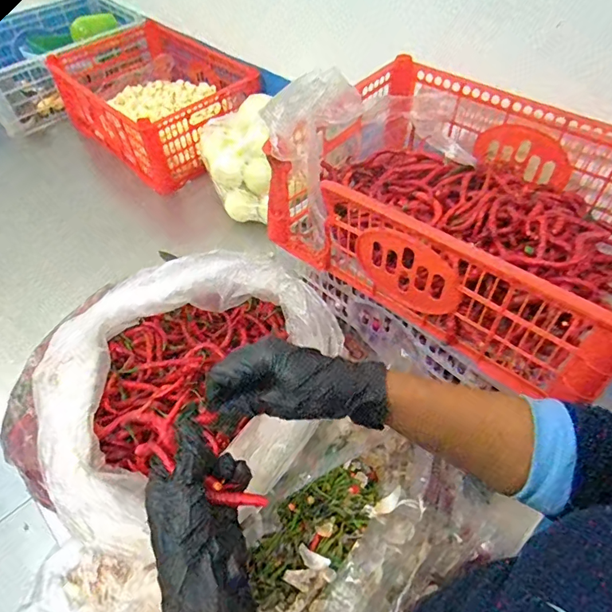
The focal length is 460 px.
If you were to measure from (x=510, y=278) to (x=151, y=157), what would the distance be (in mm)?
711

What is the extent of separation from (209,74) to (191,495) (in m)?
0.954

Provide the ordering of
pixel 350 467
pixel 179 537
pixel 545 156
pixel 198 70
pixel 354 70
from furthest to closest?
pixel 198 70
pixel 354 70
pixel 545 156
pixel 350 467
pixel 179 537

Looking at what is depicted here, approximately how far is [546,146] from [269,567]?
550 millimetres

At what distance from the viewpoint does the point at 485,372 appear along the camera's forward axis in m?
0.473

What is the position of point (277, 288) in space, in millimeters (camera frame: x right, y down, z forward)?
(-33, -20, 522)

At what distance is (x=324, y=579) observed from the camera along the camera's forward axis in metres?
0.393

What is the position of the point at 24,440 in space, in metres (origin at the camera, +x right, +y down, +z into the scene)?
(-0.288, 0.138, 0.466)

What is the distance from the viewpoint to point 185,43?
996mm

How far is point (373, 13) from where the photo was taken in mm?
607

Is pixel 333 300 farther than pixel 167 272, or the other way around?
pixel 333 300

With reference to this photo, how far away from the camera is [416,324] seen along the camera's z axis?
1.665 ft

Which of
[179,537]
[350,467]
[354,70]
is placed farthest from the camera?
[354,70]

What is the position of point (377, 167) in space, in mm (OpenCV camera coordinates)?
(92, -179, 593)

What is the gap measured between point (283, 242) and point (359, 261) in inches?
4.36

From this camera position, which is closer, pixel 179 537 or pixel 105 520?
pixel 179 537

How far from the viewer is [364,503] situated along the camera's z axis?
0.440 metres

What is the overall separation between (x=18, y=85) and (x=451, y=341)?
1.117 metres

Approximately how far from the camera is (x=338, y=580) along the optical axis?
0.398 metres

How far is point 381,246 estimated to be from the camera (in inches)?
18.75

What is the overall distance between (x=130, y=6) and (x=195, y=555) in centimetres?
135.1

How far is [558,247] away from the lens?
467 millimetres

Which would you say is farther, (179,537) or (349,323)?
(349,323)
